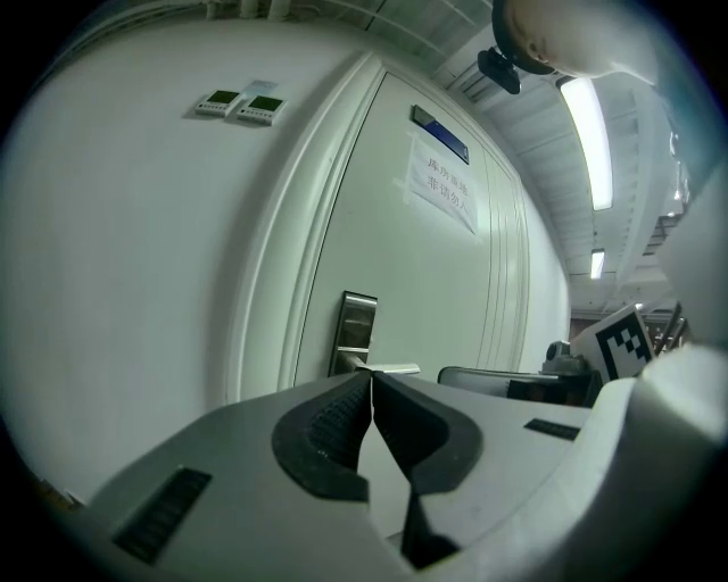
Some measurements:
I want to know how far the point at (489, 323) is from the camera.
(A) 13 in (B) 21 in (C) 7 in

(B) 21 in

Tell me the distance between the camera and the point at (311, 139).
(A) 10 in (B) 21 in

(A) 10 in

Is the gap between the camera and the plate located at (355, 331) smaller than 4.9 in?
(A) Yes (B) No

(B) No

